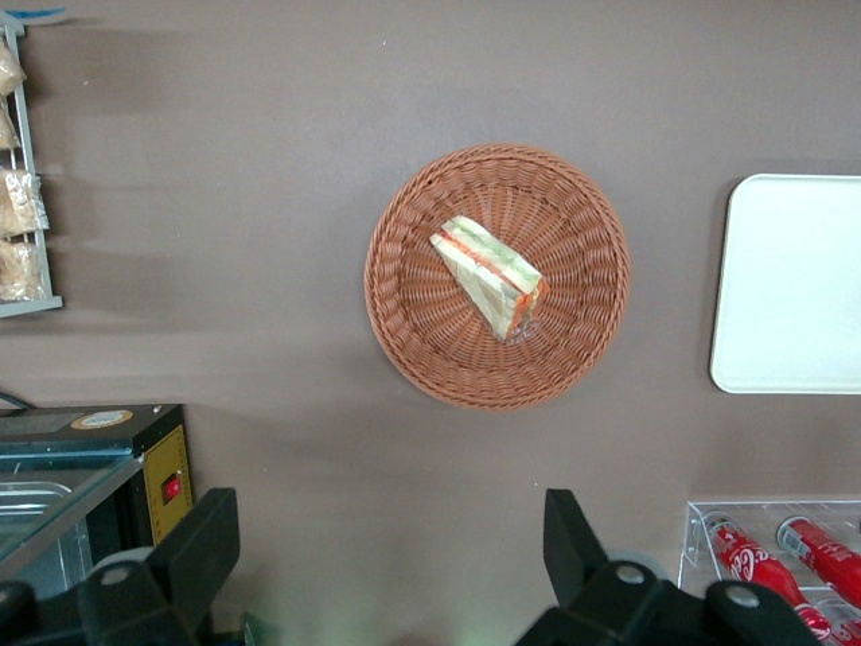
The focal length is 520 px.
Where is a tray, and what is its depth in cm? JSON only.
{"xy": [794, 283], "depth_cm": 62.9}
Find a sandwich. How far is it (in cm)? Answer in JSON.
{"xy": [487, 275], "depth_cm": 52.6}
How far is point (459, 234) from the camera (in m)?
0.57
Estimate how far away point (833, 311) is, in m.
0.64
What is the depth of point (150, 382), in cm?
63.8
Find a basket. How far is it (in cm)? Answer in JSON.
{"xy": [404, 323], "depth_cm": 61.4}
